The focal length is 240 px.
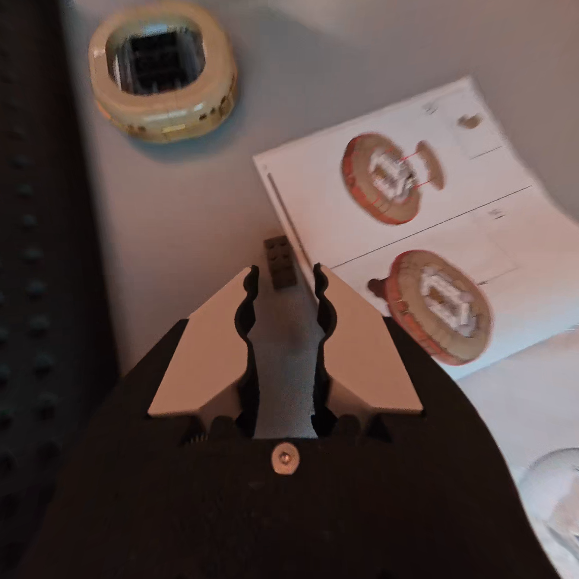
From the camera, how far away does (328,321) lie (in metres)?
0.102

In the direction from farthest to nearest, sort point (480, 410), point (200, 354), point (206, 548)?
1. point (480, 410)
2. point (200, 354)
3. point (206, 548)

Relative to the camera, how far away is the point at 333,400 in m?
0.071

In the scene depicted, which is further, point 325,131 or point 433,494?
point 325,131

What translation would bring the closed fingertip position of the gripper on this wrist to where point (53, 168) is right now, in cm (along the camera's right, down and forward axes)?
(-15.1, -6.5, 0.4)

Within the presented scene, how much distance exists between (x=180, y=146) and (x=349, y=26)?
0.168 m

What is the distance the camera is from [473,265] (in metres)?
0.158

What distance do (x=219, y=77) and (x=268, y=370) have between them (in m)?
0.192

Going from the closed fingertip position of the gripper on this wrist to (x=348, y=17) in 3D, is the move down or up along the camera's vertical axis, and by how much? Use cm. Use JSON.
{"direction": "up", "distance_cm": 20.8}

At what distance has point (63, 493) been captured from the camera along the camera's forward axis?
0.049 metres

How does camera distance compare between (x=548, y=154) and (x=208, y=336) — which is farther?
(x=548, y=154)

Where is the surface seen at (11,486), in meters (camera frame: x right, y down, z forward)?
(-0.142, 0.101, 0.124)

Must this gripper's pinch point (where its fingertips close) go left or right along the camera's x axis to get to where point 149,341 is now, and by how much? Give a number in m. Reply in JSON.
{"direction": "left", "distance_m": 0.089}

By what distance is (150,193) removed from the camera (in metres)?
0.174

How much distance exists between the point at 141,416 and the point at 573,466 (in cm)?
22.9

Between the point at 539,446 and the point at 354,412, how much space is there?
16.2cm

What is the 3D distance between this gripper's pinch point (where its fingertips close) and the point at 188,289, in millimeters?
68

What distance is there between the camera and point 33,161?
0.510ft

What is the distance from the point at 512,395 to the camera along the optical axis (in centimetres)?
14.8

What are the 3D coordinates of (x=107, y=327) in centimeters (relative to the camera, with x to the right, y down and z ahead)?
(-11.5, 2.4, 15.3)

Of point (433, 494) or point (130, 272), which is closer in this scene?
point (433, 494)

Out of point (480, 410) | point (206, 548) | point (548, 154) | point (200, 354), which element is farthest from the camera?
point (548, 154)

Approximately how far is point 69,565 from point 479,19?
0.359 m

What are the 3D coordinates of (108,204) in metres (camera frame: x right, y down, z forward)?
(-0.129, -0.060, 0.172)

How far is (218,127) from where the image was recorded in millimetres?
182

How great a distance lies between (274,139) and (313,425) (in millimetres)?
198

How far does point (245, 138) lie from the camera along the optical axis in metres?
0.180
